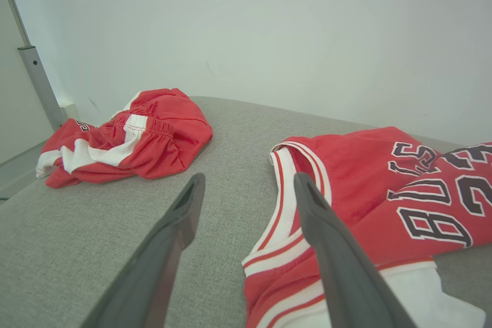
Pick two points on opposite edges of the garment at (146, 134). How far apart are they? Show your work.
Physical size: about 22.3 cm
Endpoints: (44, 146), (211, 127)
Size in the image = sqrt((211 - 44)^2 + (146 - 127)^2) = 168 px
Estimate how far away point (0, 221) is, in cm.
20.8
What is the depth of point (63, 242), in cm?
19.2
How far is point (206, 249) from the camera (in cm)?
19.2
